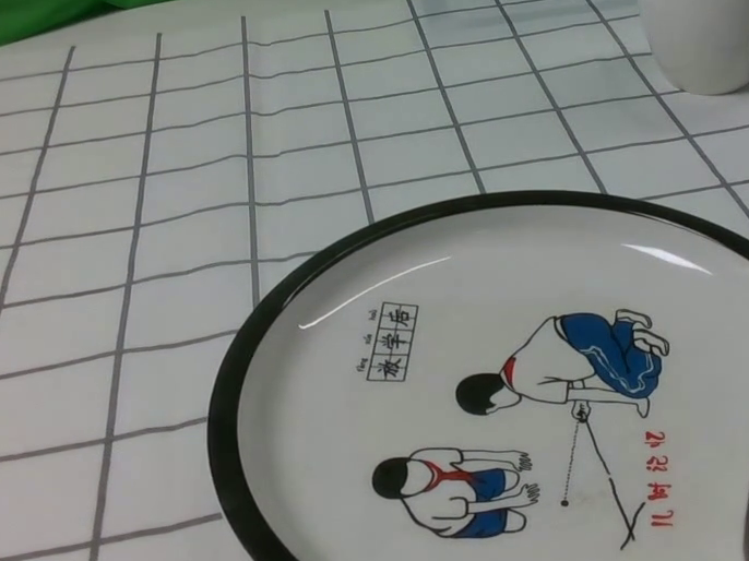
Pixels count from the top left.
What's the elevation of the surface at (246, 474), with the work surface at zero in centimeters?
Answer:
1.9 cm.
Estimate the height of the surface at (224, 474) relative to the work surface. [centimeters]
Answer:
2.1 cm.
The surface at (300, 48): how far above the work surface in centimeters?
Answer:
0.0 cm.
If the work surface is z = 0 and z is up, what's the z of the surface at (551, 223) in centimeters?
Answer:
1.7 cm.
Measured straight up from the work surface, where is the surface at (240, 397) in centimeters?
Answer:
1.9 cm.
